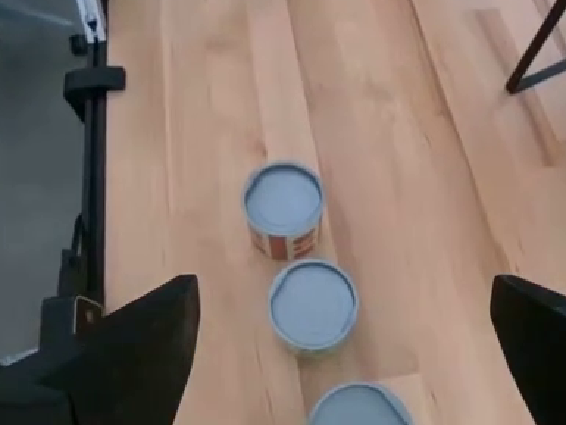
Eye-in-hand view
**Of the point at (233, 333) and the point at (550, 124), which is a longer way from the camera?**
the point at (550, 124)

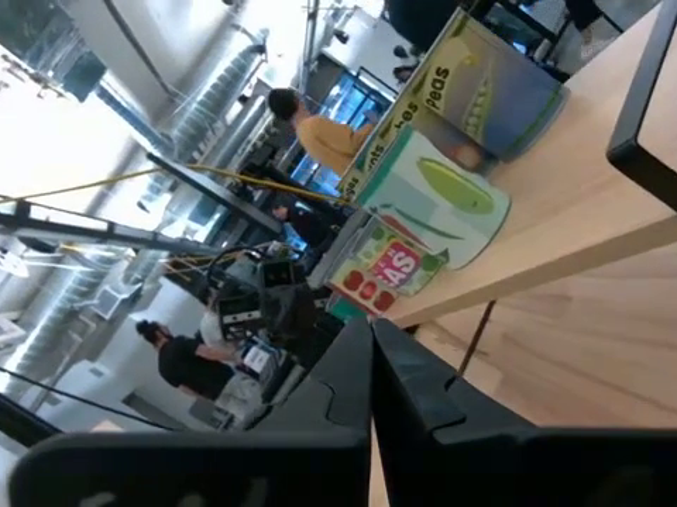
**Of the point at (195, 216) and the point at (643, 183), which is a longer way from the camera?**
the point at (195, 216)

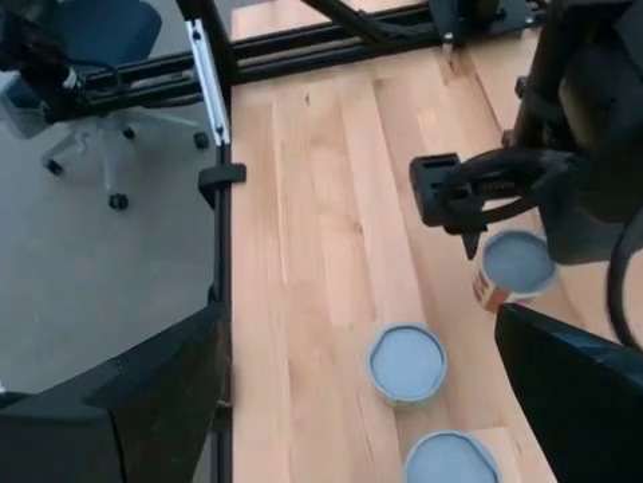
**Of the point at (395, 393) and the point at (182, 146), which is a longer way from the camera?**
the point at (182, 146)

